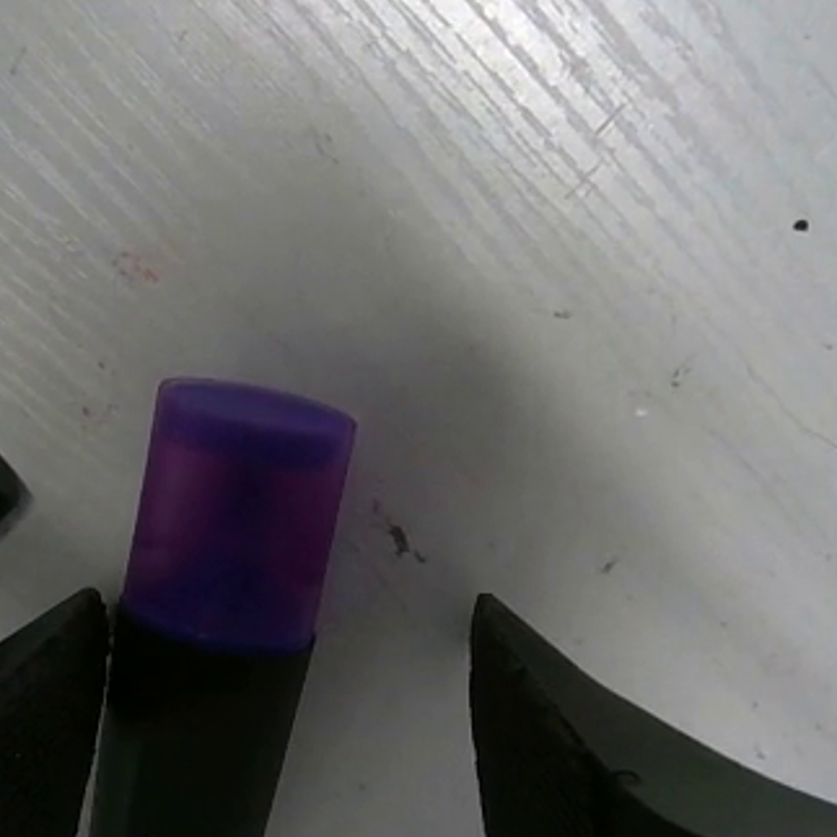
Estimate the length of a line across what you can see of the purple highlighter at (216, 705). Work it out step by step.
Actual span ≈ 2.6 cm
Endpoints: (110, 686), (291, 719)
Apparent span = √((291 − 110)² + (719 − 686)²) = 184 px
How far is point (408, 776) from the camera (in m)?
0.16
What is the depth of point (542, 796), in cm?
9.6
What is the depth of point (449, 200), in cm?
13.0
